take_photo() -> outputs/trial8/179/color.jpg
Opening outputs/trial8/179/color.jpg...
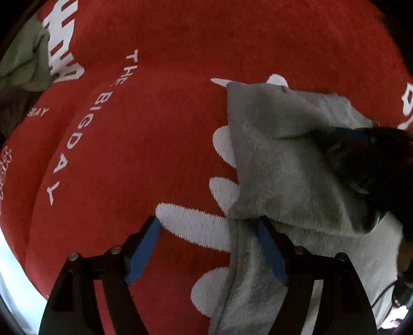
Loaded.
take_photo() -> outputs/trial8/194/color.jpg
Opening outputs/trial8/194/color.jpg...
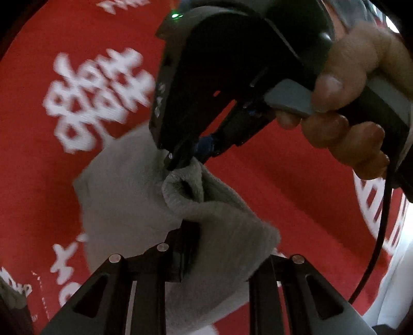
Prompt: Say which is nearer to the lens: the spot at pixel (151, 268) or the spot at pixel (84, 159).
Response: Going with the spot at pixel (151, 268).

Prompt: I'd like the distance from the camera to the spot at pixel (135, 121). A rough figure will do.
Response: Roughly 25 cm from the viewpoint.

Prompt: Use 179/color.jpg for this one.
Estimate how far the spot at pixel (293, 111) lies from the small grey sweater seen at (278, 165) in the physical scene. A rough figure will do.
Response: 6 cm

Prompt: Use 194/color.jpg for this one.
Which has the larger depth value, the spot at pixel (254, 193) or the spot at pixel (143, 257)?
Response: The spot at pixel (254, 193) is further.

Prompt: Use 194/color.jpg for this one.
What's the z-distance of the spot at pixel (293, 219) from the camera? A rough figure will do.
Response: Maybe 17 cm.

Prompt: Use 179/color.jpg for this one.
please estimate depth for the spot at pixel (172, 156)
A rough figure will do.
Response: Close to 15 cm.

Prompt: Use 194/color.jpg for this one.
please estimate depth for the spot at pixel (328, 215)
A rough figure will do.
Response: Roughly 16 cm.

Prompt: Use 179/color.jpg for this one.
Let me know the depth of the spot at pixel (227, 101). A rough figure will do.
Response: Around 17 cm.

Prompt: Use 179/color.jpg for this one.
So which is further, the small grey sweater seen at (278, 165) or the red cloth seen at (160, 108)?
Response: The red cloth is further.

